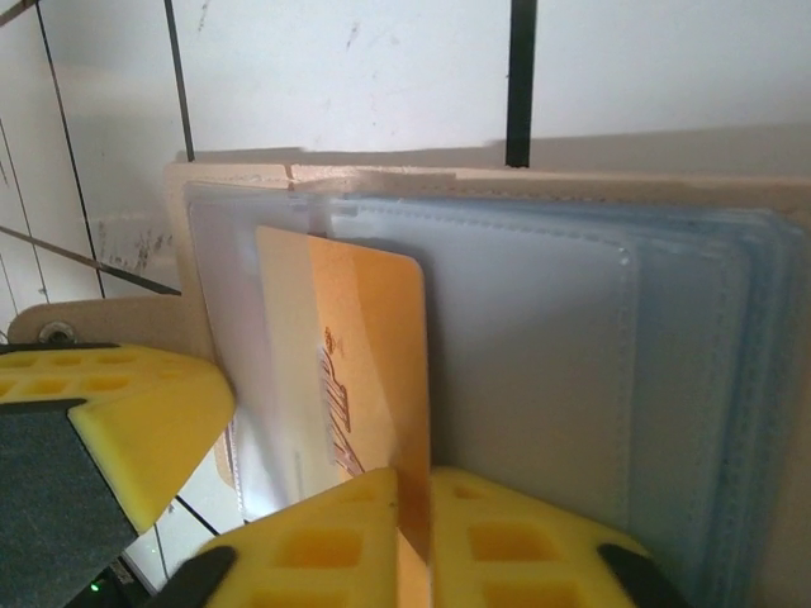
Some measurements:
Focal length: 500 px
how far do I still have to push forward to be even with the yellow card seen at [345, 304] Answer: Approx. 1.5 centimetres.
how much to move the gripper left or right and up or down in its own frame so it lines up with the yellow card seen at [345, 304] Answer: In the end effector's frame, pointing the fingers straight at the yellow card seen at [345, 304] calls for a shift of 1.3 centimetres left and 3.2 centimetres up.
